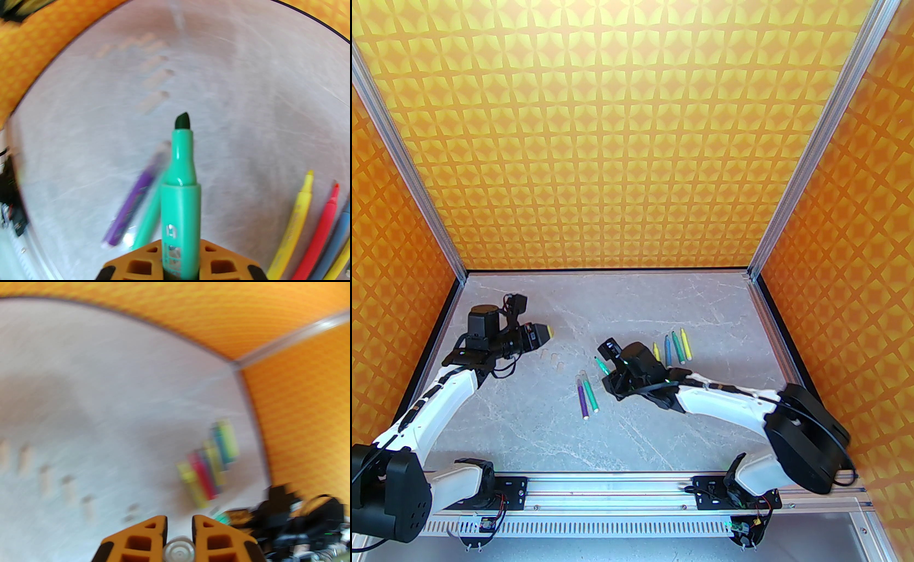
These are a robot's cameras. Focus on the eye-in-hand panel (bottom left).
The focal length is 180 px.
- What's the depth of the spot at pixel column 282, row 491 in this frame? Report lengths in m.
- About 0.185 metres from the camera.
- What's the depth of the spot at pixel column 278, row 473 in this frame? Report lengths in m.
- About 0.721 metres from the camera.
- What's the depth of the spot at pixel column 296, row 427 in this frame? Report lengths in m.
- About 0.660 metres from the camera.
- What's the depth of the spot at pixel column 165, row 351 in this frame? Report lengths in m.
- About 0.448 metres from the camera.
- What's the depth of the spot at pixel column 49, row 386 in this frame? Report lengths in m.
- About 0.225 metres from the camera.
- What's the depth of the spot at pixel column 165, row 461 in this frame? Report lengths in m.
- About 0.341 metres from the camera.
